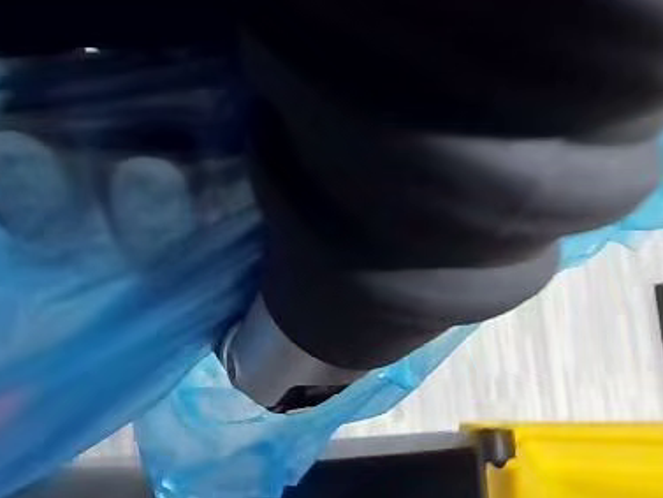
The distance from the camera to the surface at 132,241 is 93 millimetres.
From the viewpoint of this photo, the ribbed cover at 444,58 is 55 millimetres away.
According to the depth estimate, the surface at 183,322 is 94 millimetres from the camera.
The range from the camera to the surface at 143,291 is 93 millimetres.
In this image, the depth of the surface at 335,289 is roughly 80 millimetres.
